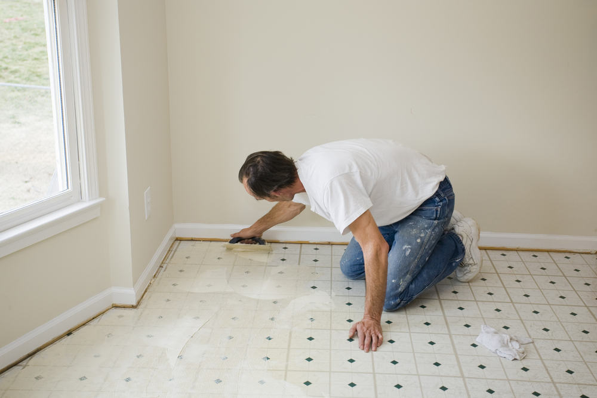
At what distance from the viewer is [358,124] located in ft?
8.43

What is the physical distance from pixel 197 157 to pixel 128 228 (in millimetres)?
733

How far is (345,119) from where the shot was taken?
256cm

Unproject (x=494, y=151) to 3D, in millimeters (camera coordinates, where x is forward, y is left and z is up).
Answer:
(2582, -1031, 251)

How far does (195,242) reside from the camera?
2760 mm

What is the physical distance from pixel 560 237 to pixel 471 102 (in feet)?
3.03

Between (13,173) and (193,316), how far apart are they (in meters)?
0.86

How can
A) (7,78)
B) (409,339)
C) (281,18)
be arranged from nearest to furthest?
1. (7,78)
2. (409,339)
3. (281,18)

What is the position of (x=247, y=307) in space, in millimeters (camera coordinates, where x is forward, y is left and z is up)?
(2115, 220, -466)

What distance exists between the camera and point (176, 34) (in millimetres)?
2486

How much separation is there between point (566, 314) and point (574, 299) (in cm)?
16

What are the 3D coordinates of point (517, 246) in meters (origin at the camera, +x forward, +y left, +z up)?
(2.73, -1.22, -0.27)

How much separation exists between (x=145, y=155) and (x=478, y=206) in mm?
1756

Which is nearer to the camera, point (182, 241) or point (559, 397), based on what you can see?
point (559, 397)

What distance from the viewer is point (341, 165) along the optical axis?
187 centimetres

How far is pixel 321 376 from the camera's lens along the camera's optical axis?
1.70m

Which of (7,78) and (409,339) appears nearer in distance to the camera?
(7,78)

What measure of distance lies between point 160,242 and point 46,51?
1110 mm

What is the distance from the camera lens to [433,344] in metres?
1.89

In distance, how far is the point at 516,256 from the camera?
265 centimetres

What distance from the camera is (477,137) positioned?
8.41 feet

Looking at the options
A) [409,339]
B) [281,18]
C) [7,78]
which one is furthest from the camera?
[281,18]

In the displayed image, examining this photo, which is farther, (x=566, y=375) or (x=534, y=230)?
(x=534, y=230)
